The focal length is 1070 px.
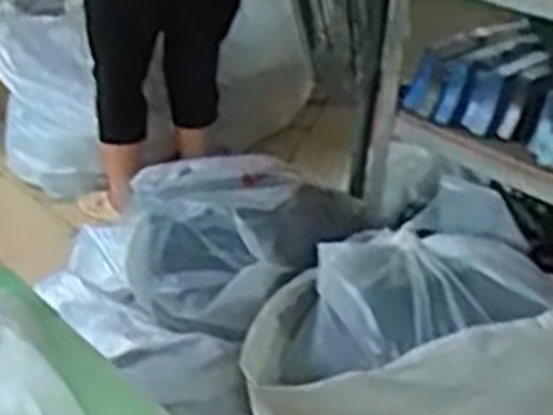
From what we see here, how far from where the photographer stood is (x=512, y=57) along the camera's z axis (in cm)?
195.9

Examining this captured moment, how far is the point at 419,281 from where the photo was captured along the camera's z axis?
1.79 meters

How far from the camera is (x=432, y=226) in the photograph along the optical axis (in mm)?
1968

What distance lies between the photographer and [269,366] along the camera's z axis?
76.03 inches

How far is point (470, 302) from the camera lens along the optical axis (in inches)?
71.11

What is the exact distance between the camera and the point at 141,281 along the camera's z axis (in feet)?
7.37

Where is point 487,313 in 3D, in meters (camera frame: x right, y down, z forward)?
(0.332, 0.174, 1.792)

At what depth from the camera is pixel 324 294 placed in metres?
1.87

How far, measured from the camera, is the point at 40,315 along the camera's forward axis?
130.7cm

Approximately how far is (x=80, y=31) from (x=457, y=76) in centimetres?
126.3

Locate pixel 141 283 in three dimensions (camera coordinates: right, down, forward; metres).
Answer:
(-0.287, 0.160, 2.250)

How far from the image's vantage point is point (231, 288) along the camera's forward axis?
194.9cm

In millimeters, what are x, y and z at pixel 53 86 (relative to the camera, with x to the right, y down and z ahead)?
(-605, -331, 2887)
